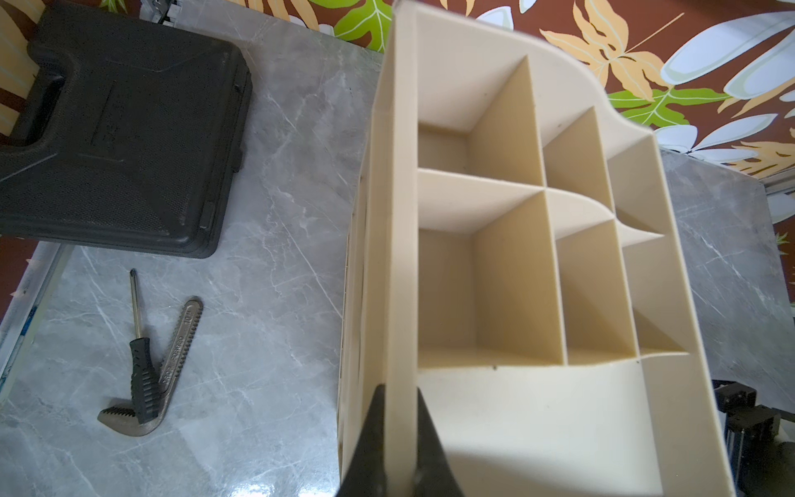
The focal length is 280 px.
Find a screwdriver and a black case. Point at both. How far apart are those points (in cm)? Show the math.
Screwdriver: pixel (145, 387), depth ~ 26.5 cm
Black case: pixel (120, 162), depth ~ 26.5 cm
Difference across the image ~ 20.1 cm
Depth difference = 26.5 - 26.5 = 0.0 cm
Straight-line distance = sqrt(difference across the image**2 + depth difference**2) = sqrt(20.1**2 + 0.0**2) = 20.1 cm
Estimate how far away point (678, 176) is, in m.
0.535
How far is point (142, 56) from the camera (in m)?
0.293
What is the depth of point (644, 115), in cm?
51.0
